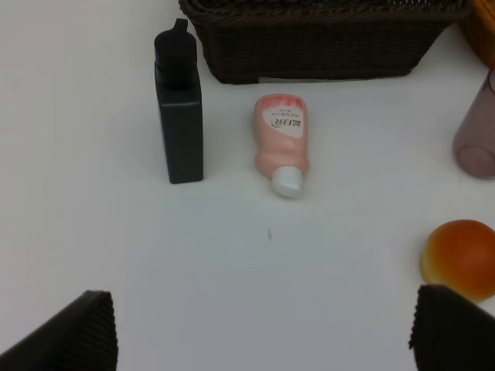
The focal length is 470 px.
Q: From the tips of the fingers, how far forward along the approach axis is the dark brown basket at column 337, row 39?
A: about 405 mm
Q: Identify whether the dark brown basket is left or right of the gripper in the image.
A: right
